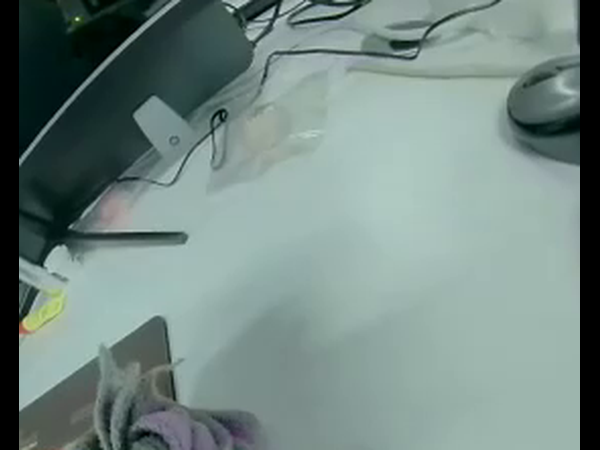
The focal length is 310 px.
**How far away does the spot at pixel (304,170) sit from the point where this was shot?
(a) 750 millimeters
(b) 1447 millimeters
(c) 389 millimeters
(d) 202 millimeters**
(d) 202 millimeters

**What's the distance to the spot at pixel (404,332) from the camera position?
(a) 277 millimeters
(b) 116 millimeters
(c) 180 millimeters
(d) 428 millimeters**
(b) 116 millimeters

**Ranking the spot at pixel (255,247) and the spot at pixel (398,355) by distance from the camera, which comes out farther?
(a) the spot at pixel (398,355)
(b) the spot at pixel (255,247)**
(b) the spot at pixel (255,247)

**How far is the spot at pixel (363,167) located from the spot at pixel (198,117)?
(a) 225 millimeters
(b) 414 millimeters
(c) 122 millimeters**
(a) 225 millimeters

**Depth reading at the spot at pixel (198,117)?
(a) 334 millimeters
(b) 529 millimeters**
(a) 334 millimeters

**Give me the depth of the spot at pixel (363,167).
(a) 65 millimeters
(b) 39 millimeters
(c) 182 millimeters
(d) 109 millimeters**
(c) 182 millimeters

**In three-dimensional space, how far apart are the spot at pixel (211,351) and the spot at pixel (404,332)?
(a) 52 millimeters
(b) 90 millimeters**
(b) 90 millimeters

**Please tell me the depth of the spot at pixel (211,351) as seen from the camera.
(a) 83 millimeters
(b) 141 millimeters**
(b) 141 millimeters

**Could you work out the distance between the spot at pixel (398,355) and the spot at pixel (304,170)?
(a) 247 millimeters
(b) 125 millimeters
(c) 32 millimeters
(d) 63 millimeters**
(b) 125 millimeters

